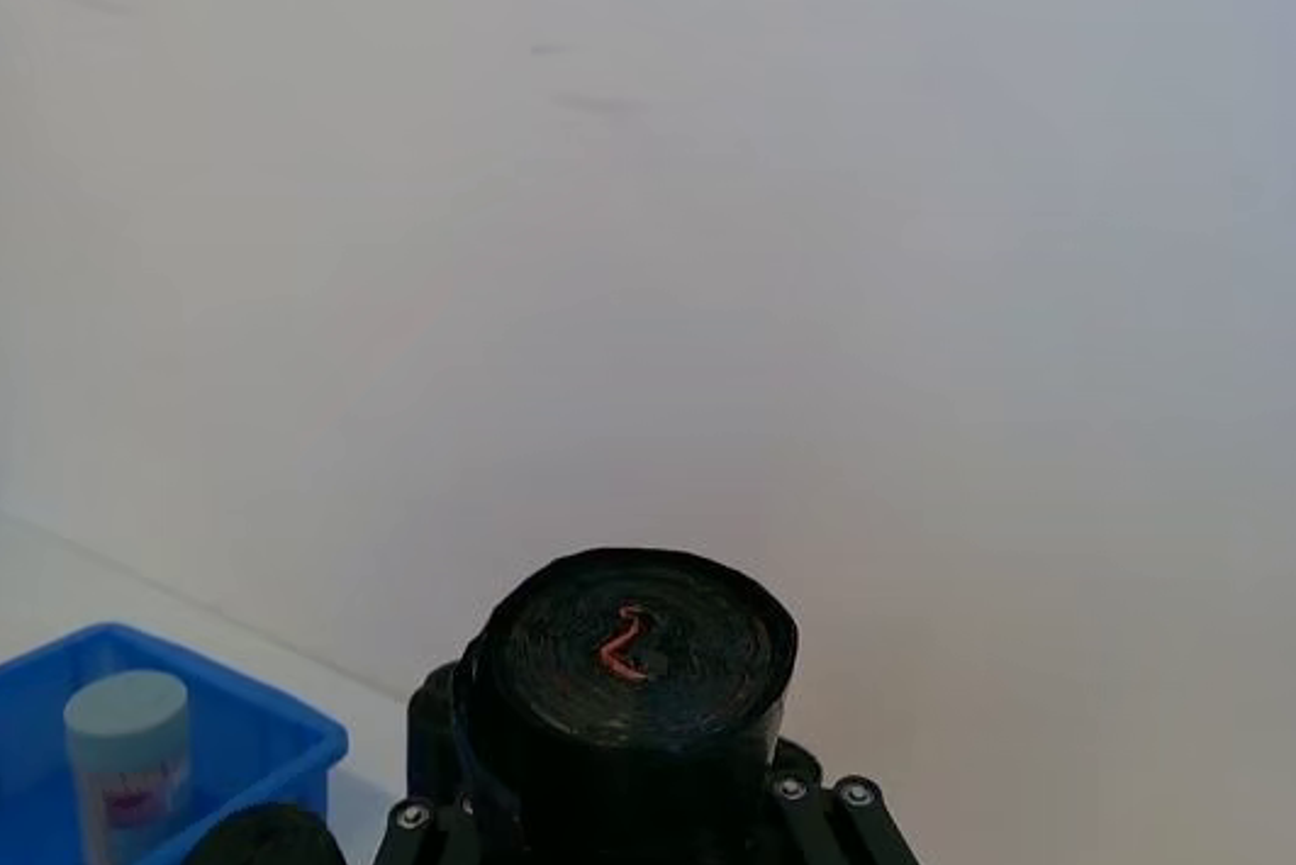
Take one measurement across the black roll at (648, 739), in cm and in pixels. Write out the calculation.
Physical span: about 4.4 cm
Endpoints: (455, 700), (768, 764)
Apparent span = sqrt((768 - 455)^2 + (764 - 700)^2) = 319 px
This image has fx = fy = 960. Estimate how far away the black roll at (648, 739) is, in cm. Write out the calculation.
Depth = focal length * physical span / apparent span = 960 * 4.4 / 319 = 13.2 cm
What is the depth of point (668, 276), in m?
0.416
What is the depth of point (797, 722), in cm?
43.2
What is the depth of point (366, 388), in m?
0.525
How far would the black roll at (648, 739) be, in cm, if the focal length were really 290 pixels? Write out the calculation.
Depth = focal length * physical span / apparent span = 290 * 4.4 / 319 = 4.0 cm
